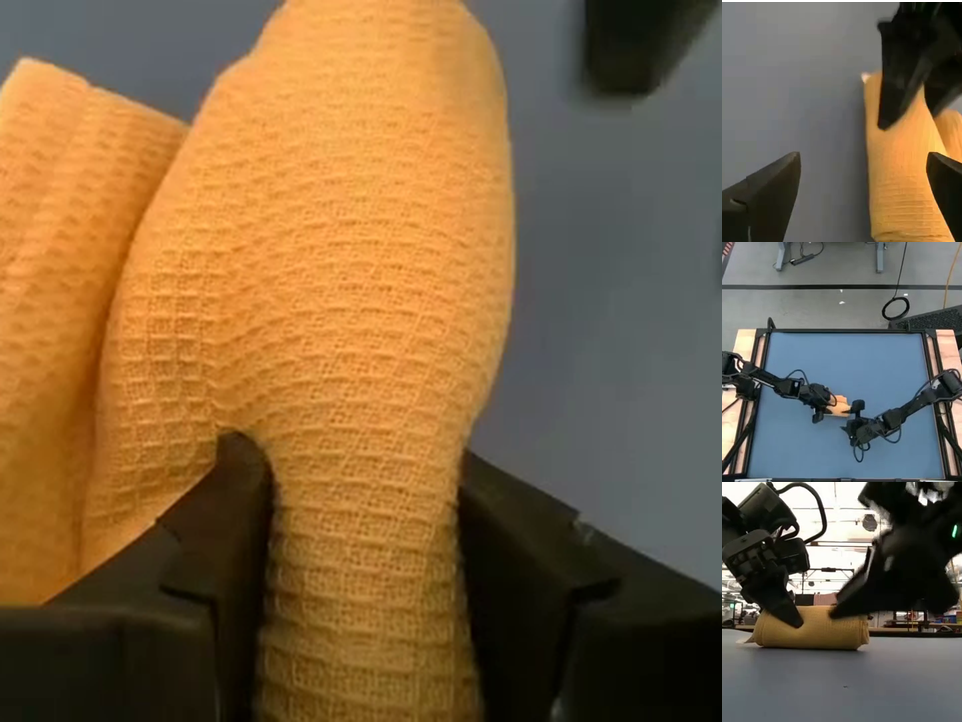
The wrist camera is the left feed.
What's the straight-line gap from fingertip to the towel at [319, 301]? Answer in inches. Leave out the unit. 1.4
